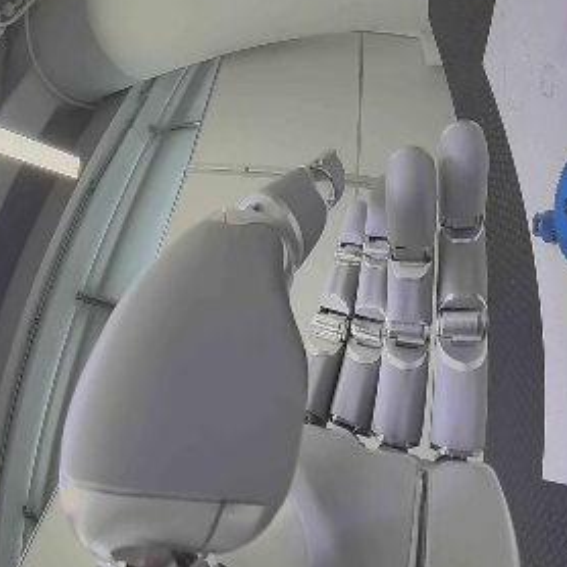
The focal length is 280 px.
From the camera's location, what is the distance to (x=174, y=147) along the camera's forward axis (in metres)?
1.560

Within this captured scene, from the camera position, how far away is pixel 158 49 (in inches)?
44.72

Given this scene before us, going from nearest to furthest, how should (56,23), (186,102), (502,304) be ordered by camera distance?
(502,304) → (56,23) → (186,102)

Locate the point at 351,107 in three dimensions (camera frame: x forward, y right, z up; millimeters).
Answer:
(1202, 332, 672)

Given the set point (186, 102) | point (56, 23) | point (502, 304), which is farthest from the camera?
point (186, 102)

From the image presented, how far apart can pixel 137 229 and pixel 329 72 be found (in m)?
1.276

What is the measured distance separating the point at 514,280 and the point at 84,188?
5.724 feet

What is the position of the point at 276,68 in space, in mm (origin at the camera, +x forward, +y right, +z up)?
(1395, -35, 979)

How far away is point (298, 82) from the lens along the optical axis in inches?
52.03

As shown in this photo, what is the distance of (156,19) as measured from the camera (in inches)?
39.32

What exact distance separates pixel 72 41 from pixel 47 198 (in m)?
0.748

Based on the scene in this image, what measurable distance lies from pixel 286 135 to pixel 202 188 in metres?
0.456

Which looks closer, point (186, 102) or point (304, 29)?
point (304, 29)

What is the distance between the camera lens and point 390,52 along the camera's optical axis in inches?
48.65

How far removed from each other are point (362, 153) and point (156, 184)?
3.850 ft

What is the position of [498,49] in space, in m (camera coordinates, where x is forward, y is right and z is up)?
(0.222, 0.255, 0.213)

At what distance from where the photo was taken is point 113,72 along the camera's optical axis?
124.3 cm

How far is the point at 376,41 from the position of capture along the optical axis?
1277mm

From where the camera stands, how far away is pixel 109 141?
1.363 meters

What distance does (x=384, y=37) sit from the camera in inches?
49.85

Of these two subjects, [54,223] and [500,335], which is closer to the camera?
[500,335]

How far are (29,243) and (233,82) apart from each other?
140.9cm
